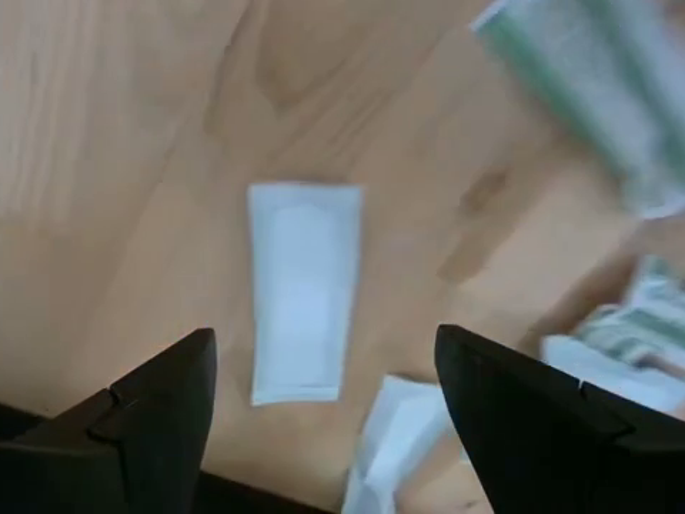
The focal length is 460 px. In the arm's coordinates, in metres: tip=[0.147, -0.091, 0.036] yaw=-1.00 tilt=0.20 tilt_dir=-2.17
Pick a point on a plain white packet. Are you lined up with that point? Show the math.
Plain white packet: pixel (303, 214)
Spot straight below the gripper: (302, 252)
Offset right in the image ≈ 0.000 m
Offset up in the image ≈ 0.013 m
Image right, in the arm's axes = (cos(yaw), sin(yaw)) = (cos(-1.00), sin(-1.00)) = (0.540, -0.841)
Image up, in the arm's axes = (-sin(yaw), cos(yaw)) = (0.841, 0.540)
Move = offset right × image right + offset up × image up = 0.000 × (0.540, -0.841) + 0.013 × (0.841, 0.540) = (0.011, 0.007) m
Target = tip + move = (0.147, -0.091) + (0.011, 0.007) = (0.158, -0.084) m
Distance to move = √(0.011² + 0.007²) = 0.013 m
Lined up (within 0.02 m)? 0.013 < 0.02, so yes
